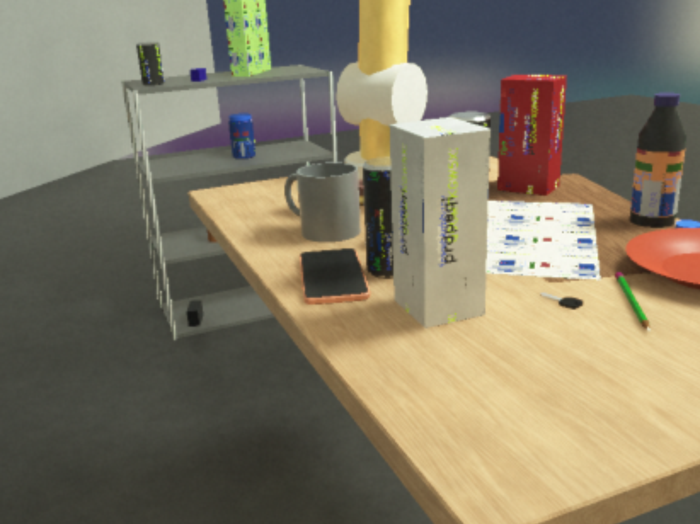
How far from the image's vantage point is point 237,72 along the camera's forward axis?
224.3cm

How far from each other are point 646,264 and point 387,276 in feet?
0.949

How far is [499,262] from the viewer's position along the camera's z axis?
0.849 m

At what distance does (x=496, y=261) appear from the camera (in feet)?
2.805

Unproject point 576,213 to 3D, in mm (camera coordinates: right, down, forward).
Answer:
(327, -70, 1014)

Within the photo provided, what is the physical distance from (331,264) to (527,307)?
243 millimetres

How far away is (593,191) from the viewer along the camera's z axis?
1115 millimetres

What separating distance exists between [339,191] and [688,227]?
44.1 centimetres

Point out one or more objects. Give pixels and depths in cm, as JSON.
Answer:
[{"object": "bottle", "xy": [659, 165], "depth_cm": 91.1}, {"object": "mug", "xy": [326, 201], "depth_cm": 93.0}, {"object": "box", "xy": [440, 218], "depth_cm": 66.0}]

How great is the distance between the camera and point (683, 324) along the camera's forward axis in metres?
0.678

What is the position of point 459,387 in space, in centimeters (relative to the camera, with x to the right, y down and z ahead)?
(9.2, 10.6, 59.1)

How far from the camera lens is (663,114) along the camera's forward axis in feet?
2.958

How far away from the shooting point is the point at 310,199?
93.6 cm

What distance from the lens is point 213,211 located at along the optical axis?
43.85 inches
